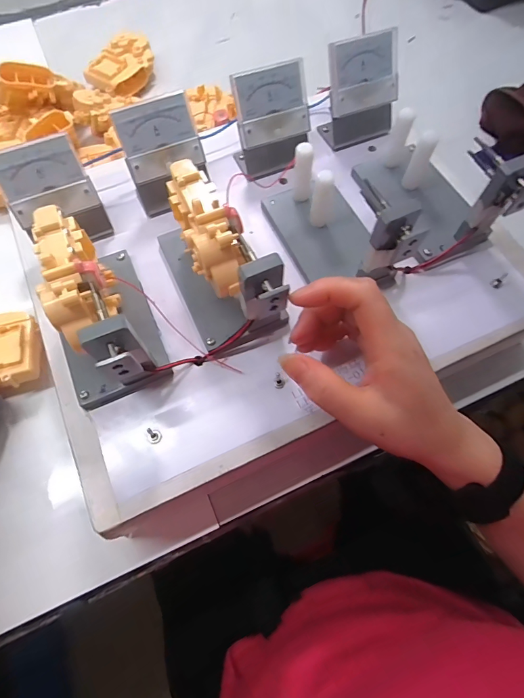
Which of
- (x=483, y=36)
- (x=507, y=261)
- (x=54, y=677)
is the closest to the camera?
(x=507, y=261)

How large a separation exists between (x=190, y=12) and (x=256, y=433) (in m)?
0.691

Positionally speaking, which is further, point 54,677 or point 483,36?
point 54,677

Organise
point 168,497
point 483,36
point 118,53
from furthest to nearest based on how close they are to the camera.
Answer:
point 483,36 > point 118,53 > point 168,497

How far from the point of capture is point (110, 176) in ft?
1.347

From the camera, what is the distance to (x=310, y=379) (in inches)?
8.95

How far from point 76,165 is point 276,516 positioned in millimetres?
547

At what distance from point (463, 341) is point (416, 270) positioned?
72mm

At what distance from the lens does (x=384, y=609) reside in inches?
12.54

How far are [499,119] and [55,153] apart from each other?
0.508 metres

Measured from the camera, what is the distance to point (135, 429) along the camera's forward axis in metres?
0.275

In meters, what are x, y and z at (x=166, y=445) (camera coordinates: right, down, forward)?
(-0.068, 0.068, 0.272)

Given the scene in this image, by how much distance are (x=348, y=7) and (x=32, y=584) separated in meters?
0.855

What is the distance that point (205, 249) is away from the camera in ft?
0.808

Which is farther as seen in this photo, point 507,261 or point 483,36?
point 483,36

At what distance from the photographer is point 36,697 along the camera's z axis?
0.920 metres

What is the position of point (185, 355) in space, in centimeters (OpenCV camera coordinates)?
(-6.0, 0.5, 30.2)

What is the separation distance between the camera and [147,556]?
12.15 inches

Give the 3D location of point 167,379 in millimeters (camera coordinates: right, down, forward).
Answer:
(-72, 23, 291)

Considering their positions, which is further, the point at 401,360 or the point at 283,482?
the point at 283,482

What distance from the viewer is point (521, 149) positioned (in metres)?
0.463

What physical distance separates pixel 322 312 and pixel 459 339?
0.132 meters

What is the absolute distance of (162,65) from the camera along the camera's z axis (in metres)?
0.561
